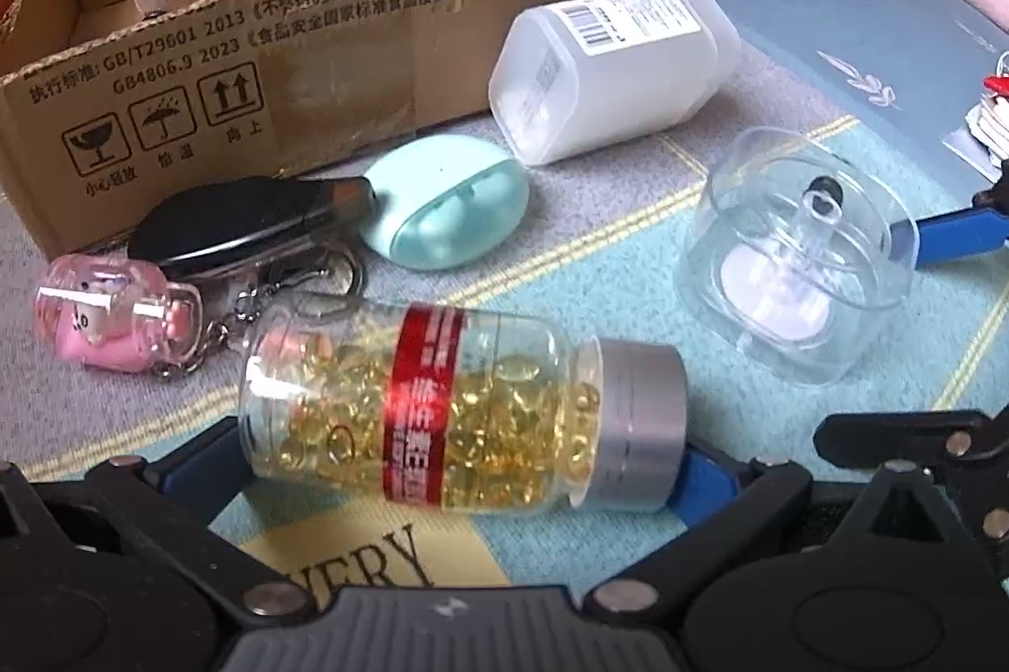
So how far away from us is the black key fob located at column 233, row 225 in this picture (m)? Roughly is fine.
About 0.17 m

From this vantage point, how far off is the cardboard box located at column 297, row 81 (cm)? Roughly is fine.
About 19 cm

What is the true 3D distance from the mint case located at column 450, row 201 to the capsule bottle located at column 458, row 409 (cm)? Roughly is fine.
About 9 cm

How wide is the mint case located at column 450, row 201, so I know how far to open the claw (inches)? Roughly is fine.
About 2 in

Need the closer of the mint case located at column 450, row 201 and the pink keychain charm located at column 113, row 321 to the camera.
The pink keychain charm

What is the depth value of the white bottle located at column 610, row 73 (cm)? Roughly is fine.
About 18 cm

